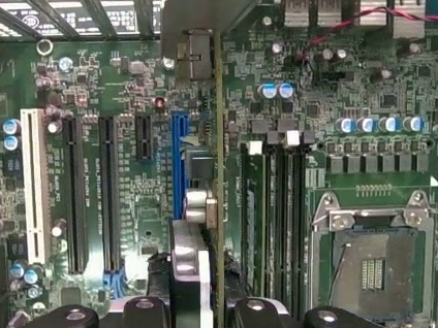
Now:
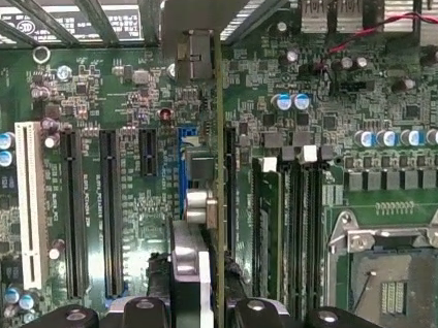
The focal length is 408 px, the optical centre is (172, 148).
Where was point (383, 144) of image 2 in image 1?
[362, 131]
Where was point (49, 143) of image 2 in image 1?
[51, 129]
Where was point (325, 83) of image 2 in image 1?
[308, 73]
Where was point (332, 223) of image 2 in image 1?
[315, 204]
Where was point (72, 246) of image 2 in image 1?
[73, 224]
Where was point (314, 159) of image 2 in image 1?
[297, 143]
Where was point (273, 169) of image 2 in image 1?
[258, 152]
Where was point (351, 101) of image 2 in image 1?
[333, 90]
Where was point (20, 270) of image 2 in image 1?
[24, 247]
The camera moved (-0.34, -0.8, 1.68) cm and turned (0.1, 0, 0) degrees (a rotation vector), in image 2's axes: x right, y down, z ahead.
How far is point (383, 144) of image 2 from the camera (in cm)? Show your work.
Match in image 1: (362, 131)
Lens distortion: small
With the camera's turn undone = (362, 131) rotated by (-0.1, 0, 0) degrees = (362, 132)
Disparity in x = 362 - 383 = -21 px
Pixels from centre = 362 - 172 = 190 px
Depth = (focal length * move right - pixels from centre * move ahead) / disparity = (408 * (-0.34) - 190 * 1.68) / (-21) = (-138.72 - 319.2) / (-21) = -457.92 / (-21) = 21.8 cm
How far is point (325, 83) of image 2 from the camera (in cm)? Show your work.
Match in image 1: (308, 73)
Lens distortion: small
With the camera's turn undone = (308, 73) rotated by (-0.1, 0, 0) degrees = (308, 74)
Disparity in x = 308 - 325 = -17 px
Pixels from centre = 308 - 172 = 136 px
Depth = (focal length * move right - pixels from centre * move ahead) / disparity = (408 * (-0.34) - 136 * 1.68) / (-17) = (-138.72 - 228.48) / (-17) = -367.2 / (-17) = 21.6 cm
